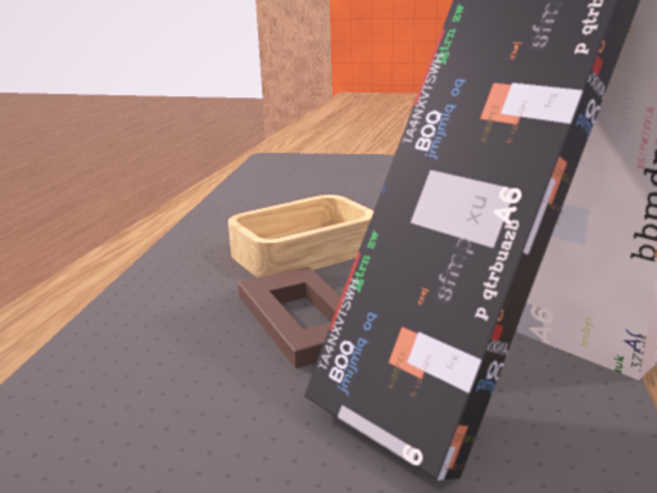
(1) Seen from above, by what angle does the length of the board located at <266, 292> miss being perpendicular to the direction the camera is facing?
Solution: Approx. 65 deg.
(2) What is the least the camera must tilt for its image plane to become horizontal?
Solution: Approx. 67 deg.
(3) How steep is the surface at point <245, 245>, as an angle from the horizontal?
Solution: Approx. 89 deg.
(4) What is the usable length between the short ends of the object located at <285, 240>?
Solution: Approx. 73 millimetres.
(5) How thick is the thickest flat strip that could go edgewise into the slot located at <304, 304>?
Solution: Approx. 21 millimetres.
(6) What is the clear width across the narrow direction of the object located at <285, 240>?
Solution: Approx. 47 millimetres.
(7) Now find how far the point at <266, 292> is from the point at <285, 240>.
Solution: Approx. 40 millimetres.
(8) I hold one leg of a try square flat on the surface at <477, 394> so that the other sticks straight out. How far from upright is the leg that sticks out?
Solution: Approx. 90 deg.
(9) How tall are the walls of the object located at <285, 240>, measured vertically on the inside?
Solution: Approx. 18 millimetres.
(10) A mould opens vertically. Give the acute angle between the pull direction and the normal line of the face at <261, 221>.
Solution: Approx. 90 deg.
